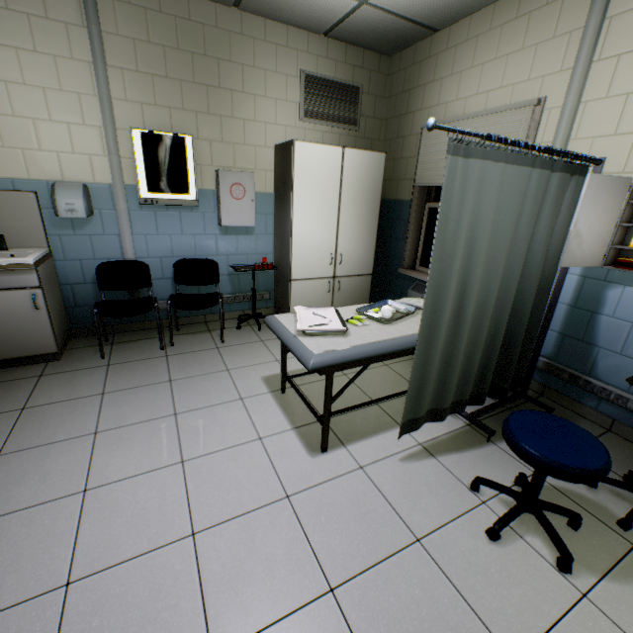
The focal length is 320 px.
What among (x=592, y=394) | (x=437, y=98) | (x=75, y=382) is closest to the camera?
(x=592, y=394)

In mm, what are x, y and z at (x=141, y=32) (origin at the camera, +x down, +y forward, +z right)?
(-2611, 2906, -1603)

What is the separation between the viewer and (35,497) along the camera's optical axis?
67.0 inches

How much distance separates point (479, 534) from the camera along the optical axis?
163 centimetres

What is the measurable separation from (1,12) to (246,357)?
11.2ft

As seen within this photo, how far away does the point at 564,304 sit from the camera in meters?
2.65

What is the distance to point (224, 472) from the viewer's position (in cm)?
192

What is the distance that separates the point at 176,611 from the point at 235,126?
399 centimetres

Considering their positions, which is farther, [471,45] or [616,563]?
[471,45]

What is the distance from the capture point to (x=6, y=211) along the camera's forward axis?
2885 millimetres

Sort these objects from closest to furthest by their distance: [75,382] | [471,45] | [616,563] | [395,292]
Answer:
[616,563], [75,382], [471,45], [395,292]

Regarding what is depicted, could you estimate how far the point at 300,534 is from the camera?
159 centimetres

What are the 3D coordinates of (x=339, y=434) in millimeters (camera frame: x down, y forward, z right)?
(848, 2271, 167)

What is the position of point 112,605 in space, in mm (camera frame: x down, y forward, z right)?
(1168, 1278, -825)

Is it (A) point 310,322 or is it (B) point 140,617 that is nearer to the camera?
(B) point 140,617

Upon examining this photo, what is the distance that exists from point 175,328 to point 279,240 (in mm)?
1662

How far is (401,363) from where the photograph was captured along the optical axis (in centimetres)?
332

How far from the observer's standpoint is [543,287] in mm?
2273

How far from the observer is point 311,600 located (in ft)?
4.36

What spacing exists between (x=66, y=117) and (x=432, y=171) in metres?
3.67

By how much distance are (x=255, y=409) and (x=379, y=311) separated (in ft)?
4.13

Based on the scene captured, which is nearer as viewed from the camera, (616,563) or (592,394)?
(616,563)

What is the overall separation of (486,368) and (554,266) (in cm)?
87
